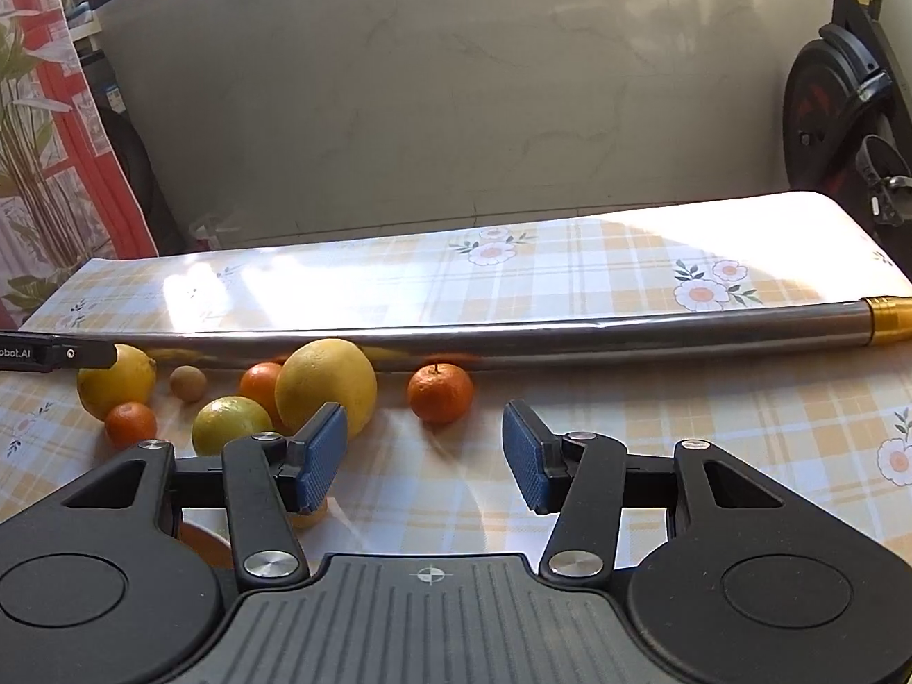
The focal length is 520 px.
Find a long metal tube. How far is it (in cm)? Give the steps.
Location: (573, 339)
Edge pixels: (543, 320), (545, 365)
Span in pixels = √((545 - 543)² + (365 - 320)²) = 45 px
Physical span ≈ 2.5 cm
Distance = focal length × physical span / span in pixels = 520 × 2.5 / 45 = 28.9 cm
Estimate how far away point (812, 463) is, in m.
0.19
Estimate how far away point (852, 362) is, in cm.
22.9
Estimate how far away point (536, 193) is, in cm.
143.1
